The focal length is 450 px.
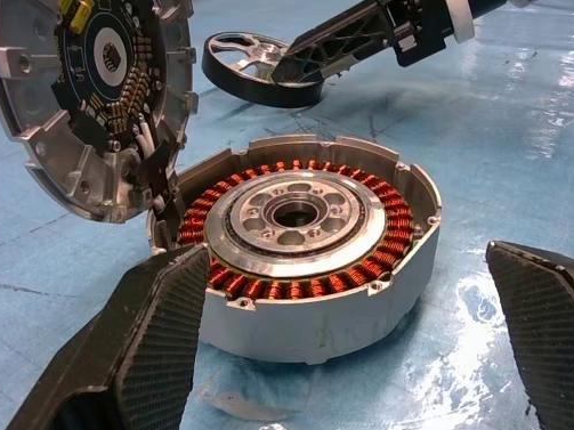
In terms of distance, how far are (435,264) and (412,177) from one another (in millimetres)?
33

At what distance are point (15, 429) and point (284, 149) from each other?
0.452 ft

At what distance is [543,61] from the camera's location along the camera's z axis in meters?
0.336

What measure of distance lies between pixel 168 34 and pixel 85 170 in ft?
0.198

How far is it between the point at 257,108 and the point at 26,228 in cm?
14.9

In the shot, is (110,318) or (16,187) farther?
(16,187)

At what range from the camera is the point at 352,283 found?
4.87 inches

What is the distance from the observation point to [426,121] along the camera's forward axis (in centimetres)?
25.7

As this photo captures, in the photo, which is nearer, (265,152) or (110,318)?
(110,318)

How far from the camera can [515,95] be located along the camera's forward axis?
0.286 meters

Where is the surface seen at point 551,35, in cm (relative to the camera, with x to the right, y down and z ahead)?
(24.1, -16.4, 39.1)

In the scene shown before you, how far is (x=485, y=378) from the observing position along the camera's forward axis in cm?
12.1

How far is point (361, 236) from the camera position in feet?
0.445

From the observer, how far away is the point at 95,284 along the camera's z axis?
158 mm

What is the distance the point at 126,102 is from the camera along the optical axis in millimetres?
129

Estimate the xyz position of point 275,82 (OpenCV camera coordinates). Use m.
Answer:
(-0.006, -0.079, 0.270)

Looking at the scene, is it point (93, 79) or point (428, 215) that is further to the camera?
point (428, 215)

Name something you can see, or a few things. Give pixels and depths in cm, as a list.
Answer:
- copper windings [293,289]: 12.1 cm
